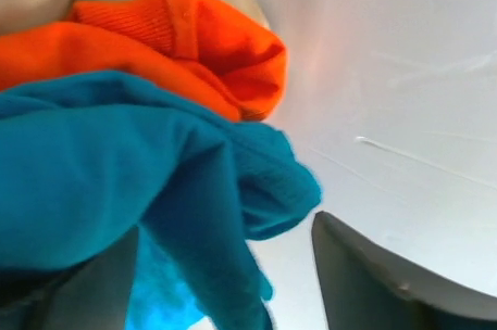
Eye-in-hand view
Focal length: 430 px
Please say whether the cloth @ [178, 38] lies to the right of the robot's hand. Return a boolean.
False
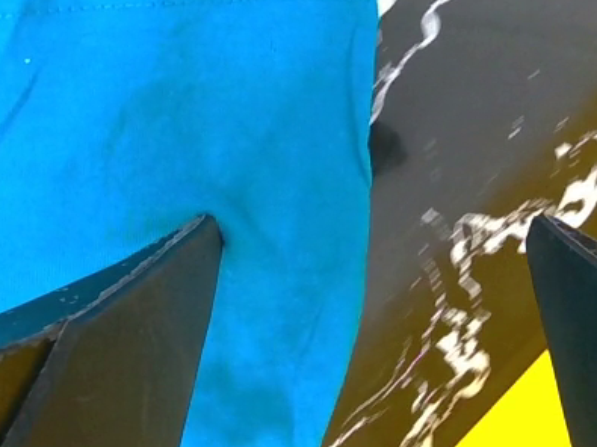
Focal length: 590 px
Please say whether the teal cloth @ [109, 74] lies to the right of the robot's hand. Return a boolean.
False
